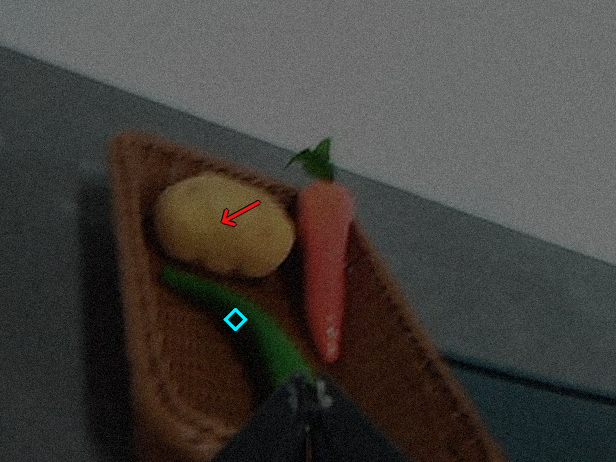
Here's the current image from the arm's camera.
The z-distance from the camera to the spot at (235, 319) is 460 mm.
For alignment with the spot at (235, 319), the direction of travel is left.
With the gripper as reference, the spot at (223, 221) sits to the left.
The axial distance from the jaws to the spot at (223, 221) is 354 mm.
